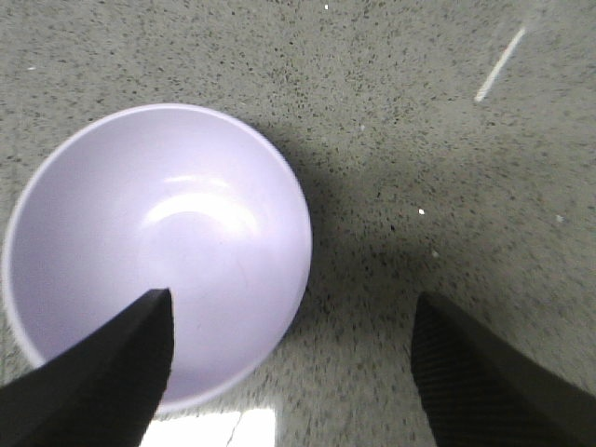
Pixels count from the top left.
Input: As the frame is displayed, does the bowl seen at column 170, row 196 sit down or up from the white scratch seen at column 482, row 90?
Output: down
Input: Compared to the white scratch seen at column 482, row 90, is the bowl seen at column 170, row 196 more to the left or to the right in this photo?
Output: left
